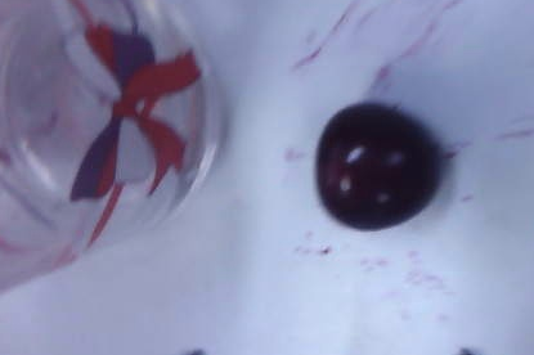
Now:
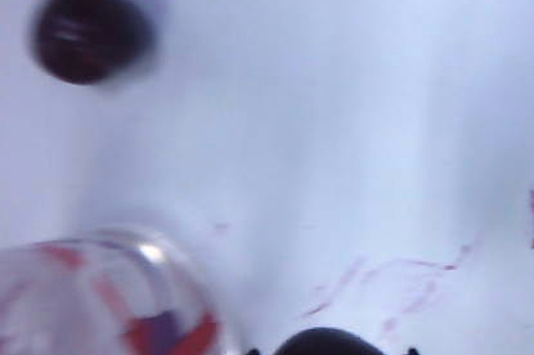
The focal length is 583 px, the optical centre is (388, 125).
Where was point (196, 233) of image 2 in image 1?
out of view
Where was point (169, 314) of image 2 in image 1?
[143, 38]
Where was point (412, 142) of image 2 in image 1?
out of view
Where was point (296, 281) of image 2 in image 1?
[285, 30]
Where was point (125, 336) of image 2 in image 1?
[89, 32]
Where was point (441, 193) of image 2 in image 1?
out of view
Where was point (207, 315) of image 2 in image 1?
[188, 60]
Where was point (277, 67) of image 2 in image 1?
out of view
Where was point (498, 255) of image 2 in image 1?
out of view
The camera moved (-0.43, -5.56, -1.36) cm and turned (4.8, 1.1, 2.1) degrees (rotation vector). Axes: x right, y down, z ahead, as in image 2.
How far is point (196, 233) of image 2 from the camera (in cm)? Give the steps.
Match in image 1: out of view, so can't triangulate
Estimated depth: about 17.6 cm
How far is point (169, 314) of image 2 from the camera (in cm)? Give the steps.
Match in image 1: (143, 38)
Lens distortion: small
With the camera's turn undone = (143, 38) rotated by (-4.8, -1.1, -2.1) degrees = (130, 96)
Parallax in y = 96 - 314 = -218 px
Pixels from centre = 96 - 125 = -29 px
Depth = (focal length * move down - pixels from centre * move ahead) / parallax = (583 * (-5.56) - (-29) * (-1.36)) / (-218) = (-3241.48 - 39.44) / (-218) = -3280.92 / (-218) = 15.1 cm
